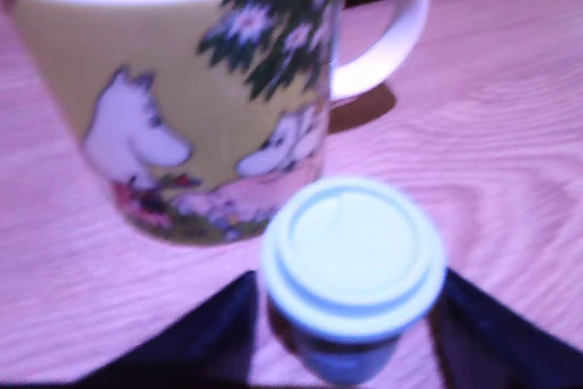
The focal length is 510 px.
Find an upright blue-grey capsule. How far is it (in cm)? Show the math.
Location: (352, 270)
Endpoints: (277, 214), (409, 327)
Span in the image = √((409 - 277)² + (327 - 214)²) = 174 px
Physical span ≈ 3.3 cm
Depth = focal length × physical span / span in the image = 510 × 3.3 / 174 = 9.7 cm
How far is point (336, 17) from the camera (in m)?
0.123
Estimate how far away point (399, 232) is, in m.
0.102
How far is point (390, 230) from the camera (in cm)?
10.2
